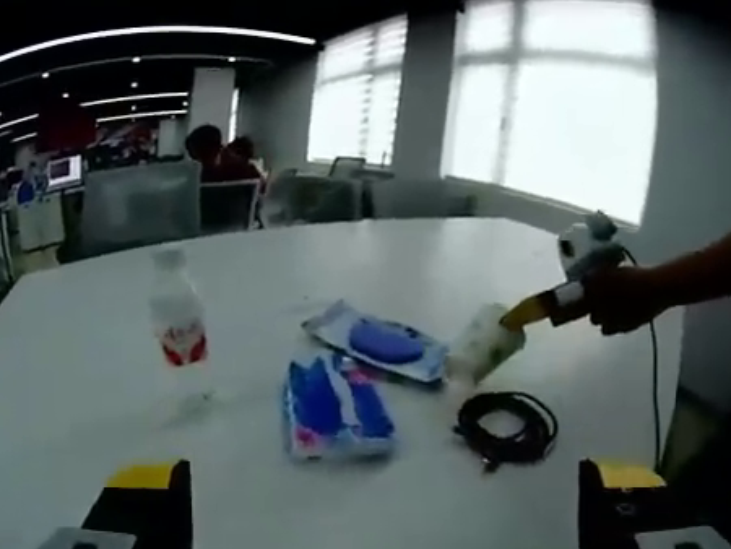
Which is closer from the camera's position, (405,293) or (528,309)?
(528,309)

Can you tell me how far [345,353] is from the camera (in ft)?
1.494

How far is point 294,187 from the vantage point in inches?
78.75

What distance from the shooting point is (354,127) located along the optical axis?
3786mm

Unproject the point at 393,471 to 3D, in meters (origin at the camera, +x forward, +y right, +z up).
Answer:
(0.273, 0.022, -0.177)

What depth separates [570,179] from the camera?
198.5 cm

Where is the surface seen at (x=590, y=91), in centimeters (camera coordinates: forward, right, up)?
(168.8, 143.6, 126.4)

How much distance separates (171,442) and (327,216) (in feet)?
5.682

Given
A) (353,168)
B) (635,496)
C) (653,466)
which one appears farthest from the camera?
(353,168)

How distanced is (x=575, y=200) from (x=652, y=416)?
82.20 inches

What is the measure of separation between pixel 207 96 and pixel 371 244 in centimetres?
550.5

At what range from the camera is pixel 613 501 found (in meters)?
0.058

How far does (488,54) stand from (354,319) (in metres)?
2.762

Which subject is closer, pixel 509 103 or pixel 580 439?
pixel 580 439

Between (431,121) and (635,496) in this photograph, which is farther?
(431,121)

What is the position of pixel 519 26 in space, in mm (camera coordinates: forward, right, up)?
(1977, 1115, 1979)

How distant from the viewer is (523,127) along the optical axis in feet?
7.246

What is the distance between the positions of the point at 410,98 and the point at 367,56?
3.302 ft

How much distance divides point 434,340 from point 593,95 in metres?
2.239

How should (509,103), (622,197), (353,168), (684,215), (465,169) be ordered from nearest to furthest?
(684,215)
(622,197)
(509,103)
(465,169)
(353,168)

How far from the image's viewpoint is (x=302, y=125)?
4.580 m

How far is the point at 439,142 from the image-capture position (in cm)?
284.3

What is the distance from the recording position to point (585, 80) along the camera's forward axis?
66.53 inches
